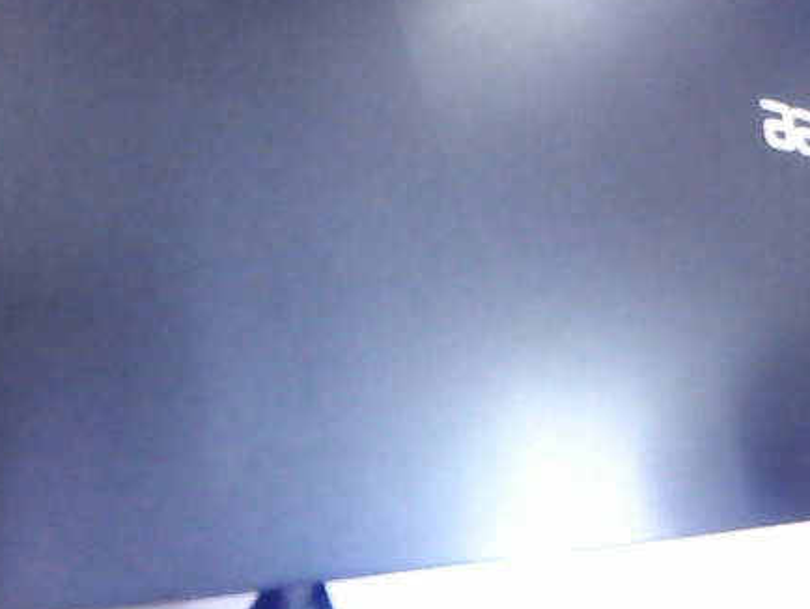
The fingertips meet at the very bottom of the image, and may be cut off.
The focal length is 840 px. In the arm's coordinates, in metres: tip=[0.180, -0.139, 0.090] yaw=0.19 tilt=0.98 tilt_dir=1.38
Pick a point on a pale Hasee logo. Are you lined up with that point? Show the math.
Pale Hasee logo: at (796, 129)
Where the gripper would land, going straight down: (295, 584)
Error right in the picture ~ 0.095 m
Error up in the picture ~ 0.082 m
Picture right, in the arm's axes = (cos(yaw), sin(yaw)) = (cos(0.19), sin(0.19)) = (0.982, 0.189)
Picture up, in the arm's axes = (-sin(yaw), cos(yaw)) = (-0.189, 0.982)
Move = error right * picture right + error up * picture up = 0.095 * (0.982, 0.189) + 0.082 * (-0.189, 0.982) = (0.078, 0.098) m
Goal = tip + move = (0.180, -0.139) + (0.078, 0.098) = (0.258, -0.041) m
Distance to move = sqrt(0.078**2 + 0.098**2) = 0.125 m
Lined up (within 0.02 m)? 0.125 >= 0.02, so no
